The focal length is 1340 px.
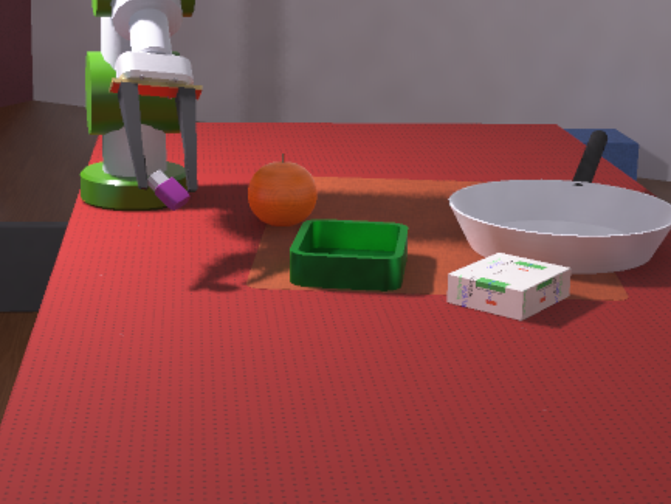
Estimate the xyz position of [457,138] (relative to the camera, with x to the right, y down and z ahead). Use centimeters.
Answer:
(18.1, -16.7, 196.3)

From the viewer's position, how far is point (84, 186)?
153.3 cm

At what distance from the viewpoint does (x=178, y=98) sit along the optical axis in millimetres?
1332

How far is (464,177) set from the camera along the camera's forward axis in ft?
5.64

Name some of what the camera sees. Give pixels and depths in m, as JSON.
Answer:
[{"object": "pan", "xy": [566, 216], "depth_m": 1.504}, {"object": "box", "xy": [509, 286], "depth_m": 1.187}, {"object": "plug", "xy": [168, 191], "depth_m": 1.257}]

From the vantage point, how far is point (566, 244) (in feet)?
4.26

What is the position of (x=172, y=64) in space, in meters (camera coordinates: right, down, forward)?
(-0.164, -0.188, 1.338)

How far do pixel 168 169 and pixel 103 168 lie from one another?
7.5 centimetres

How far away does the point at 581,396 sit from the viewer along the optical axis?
3.351ft

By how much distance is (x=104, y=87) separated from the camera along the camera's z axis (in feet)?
4.86

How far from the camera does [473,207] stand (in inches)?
57.71

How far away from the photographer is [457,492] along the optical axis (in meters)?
0.86
